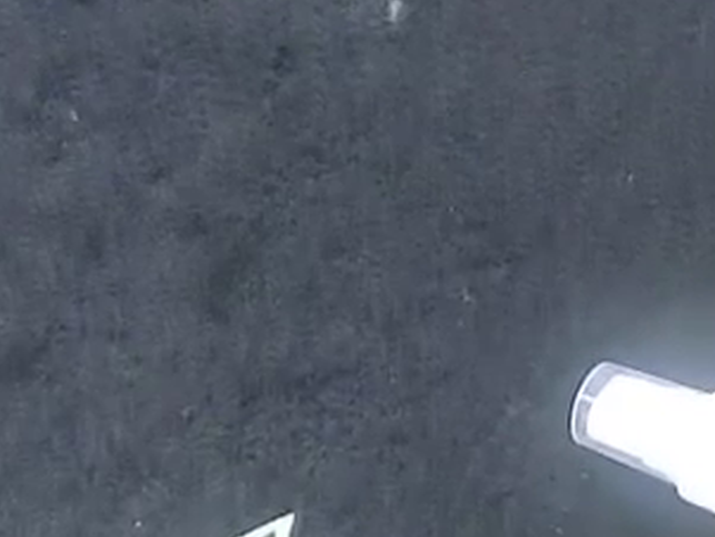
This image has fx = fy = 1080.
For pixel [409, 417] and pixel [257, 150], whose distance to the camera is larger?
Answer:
pixel [257, 150]
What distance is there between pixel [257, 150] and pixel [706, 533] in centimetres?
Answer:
13.1
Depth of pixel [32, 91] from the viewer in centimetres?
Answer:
25.7
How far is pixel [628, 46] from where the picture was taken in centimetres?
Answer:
29.4
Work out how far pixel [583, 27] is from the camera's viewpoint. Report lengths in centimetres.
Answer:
29.6
